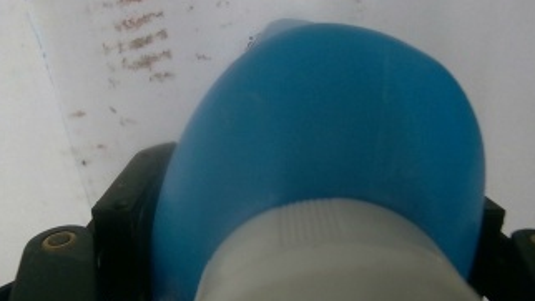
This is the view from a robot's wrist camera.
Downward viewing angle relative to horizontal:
72 degrees
